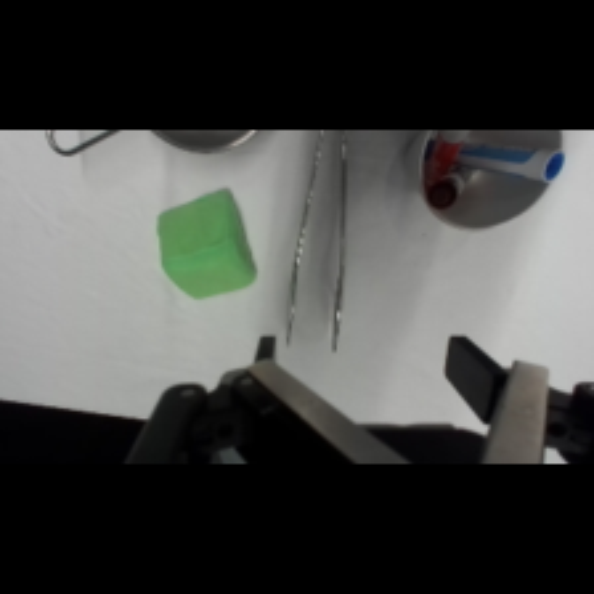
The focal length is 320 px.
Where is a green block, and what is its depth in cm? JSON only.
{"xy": [205, 242], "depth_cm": 31.5}
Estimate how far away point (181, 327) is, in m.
0.396
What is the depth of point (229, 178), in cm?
33.0
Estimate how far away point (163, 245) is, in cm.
32.3
